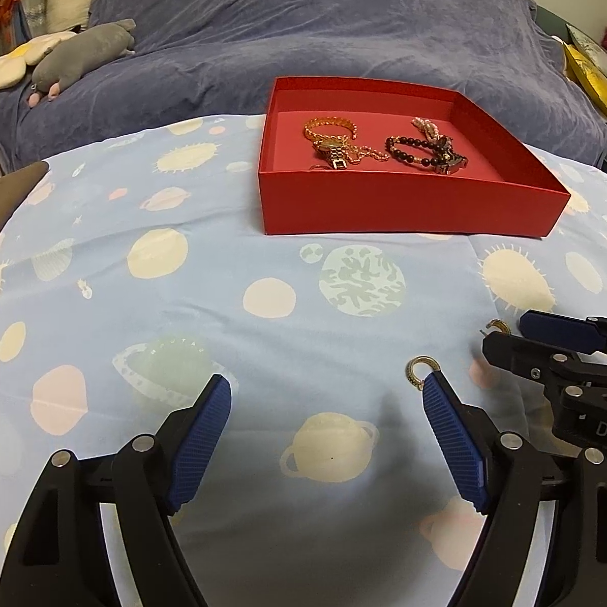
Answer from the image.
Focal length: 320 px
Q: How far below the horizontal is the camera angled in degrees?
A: roughly 55°
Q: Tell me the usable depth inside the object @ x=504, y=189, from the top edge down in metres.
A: roughly 0.047 m
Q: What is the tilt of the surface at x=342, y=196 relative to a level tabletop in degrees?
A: roughly 88°
